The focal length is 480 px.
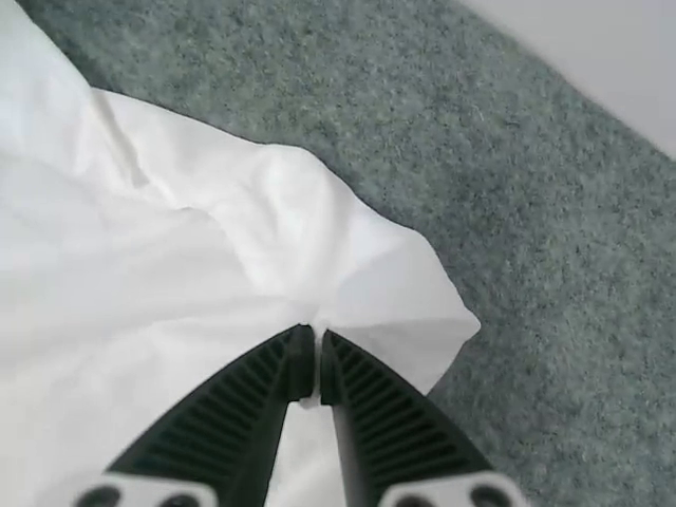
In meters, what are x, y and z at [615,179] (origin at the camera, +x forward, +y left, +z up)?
(0.241, -0.140, 0.035)

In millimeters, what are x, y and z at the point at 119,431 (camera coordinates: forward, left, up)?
(155, 69, -59)

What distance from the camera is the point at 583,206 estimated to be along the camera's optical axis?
233 mm

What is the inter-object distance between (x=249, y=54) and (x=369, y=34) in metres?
0.053

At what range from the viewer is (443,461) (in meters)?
0.083

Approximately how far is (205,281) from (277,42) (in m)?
0.102

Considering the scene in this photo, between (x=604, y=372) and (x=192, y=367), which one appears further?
(x=604, y=372)

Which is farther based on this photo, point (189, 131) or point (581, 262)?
point (581, 262)

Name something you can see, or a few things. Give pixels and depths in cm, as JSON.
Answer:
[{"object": "white shirt", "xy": [158, 265], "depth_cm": 16.2}]

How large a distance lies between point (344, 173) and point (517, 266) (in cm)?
9.0

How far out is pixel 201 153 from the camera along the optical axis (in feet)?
0.547

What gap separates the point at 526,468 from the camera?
211 mm

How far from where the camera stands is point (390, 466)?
82 millimetres

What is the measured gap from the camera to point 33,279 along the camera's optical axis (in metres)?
0.156

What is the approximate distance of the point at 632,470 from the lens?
0.227m

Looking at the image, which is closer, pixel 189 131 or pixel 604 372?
pixel 189 131

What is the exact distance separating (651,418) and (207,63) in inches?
10.21

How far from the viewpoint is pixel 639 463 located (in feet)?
0.751
